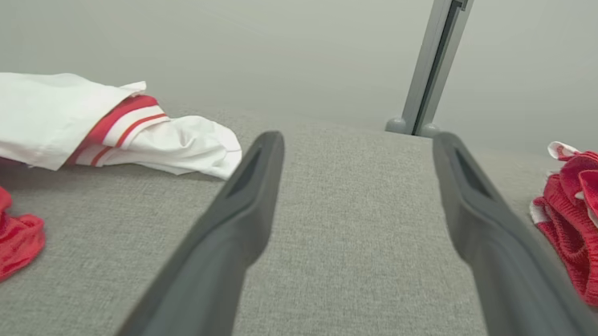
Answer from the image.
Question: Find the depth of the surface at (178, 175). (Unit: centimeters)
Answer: 33.7cm.

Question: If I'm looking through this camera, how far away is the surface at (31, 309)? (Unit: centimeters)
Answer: 23.9cm.

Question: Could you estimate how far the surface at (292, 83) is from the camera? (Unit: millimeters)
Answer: 745mm.

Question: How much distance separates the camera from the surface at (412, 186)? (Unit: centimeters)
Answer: 35.6cm.

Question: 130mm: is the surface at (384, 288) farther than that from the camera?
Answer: Yep.

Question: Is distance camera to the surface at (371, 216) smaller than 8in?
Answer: Nope.

